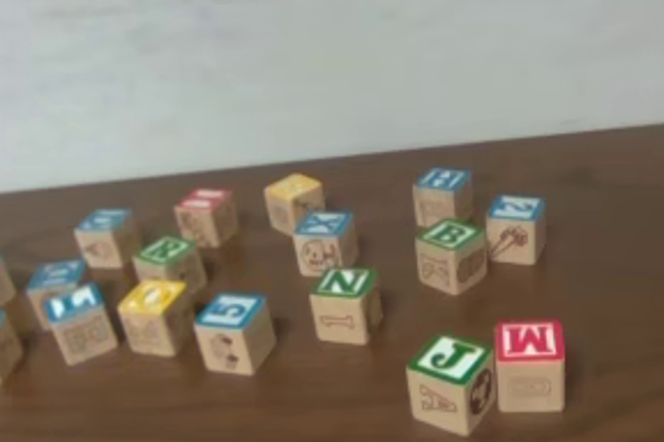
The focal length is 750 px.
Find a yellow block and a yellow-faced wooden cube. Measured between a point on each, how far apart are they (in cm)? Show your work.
Yellow block: pixel (153, 295), depth ≈ 41.4 cm
Yellow-faced wooden cube: pixel (296, 194), depth ≈ 50.2 cm
Offset across the image ≈ 9.5 cm
Depth offset = 50.2 - 41.4 = 8.8 cm
Straight-line distance = √(offset across the image² + depth offset²) = √(9.5² + 8.8²) = 12.9 cm
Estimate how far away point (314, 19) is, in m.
0.567
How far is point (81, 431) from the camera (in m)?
0.372
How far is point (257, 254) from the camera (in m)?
0.499
